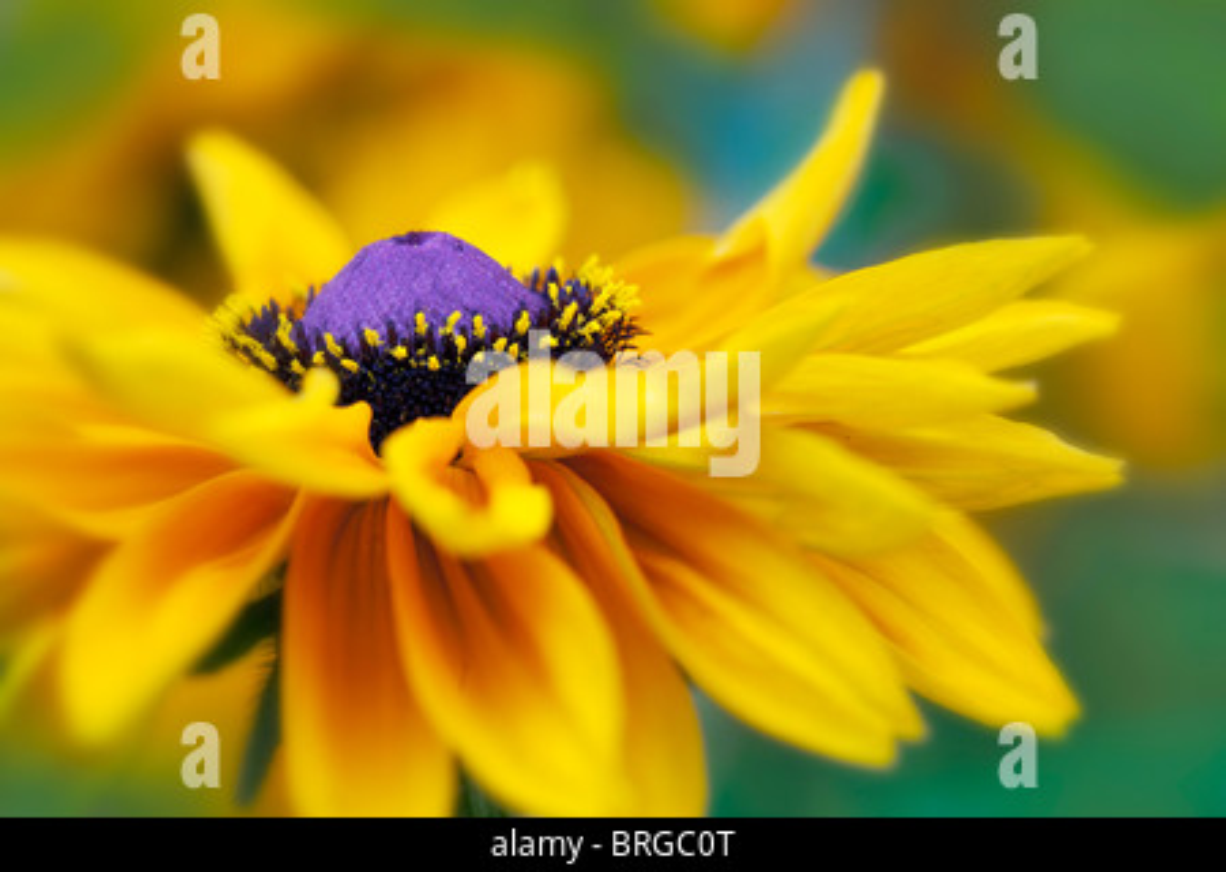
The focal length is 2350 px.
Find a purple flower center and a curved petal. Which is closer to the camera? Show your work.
Purple flower center: at (418, 290), depth ≈ 13.8 cm
Curved petal: at (750, 617), depth ≈ 11.7 cm
Depths: 11.7 < 13.8
Closer to the camera: curved petal
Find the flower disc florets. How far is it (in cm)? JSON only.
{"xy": [429, 325], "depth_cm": 13.8}
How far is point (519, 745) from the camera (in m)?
0.110
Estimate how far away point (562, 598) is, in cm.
11.4
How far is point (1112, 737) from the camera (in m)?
0.183
